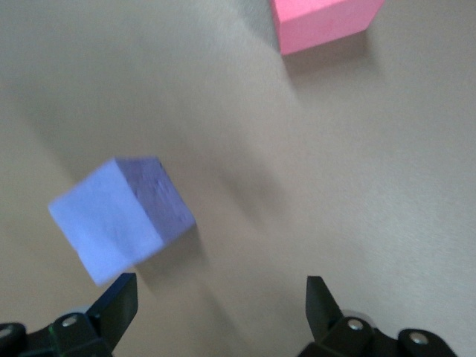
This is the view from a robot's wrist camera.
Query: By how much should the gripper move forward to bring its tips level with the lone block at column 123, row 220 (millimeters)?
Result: 17 mm
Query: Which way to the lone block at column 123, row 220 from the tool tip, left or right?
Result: left
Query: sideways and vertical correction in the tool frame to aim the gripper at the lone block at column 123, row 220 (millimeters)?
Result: left by 63 mm, then up by 37 mm
